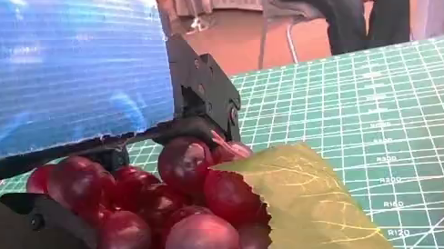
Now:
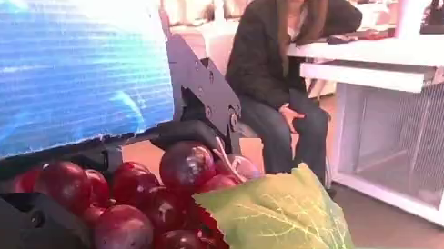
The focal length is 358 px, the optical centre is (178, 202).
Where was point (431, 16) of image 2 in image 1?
out of view
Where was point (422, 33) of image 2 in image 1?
out of view
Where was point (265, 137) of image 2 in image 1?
[330, 12]
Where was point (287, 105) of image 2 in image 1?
out of view
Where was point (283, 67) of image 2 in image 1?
out of view
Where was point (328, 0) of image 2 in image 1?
out of view
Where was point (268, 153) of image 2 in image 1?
[336, 31]
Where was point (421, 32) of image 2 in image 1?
out of view
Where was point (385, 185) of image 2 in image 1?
out of view
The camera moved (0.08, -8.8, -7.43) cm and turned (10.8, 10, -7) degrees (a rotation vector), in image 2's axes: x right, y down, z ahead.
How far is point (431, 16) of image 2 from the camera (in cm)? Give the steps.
Match in image 1: out of view, so can't triangulate
Depth: about 143.8 cm
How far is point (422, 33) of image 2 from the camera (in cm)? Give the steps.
Match in image 1: out of view, so can't triangulate
Depth: about 134.8 cm
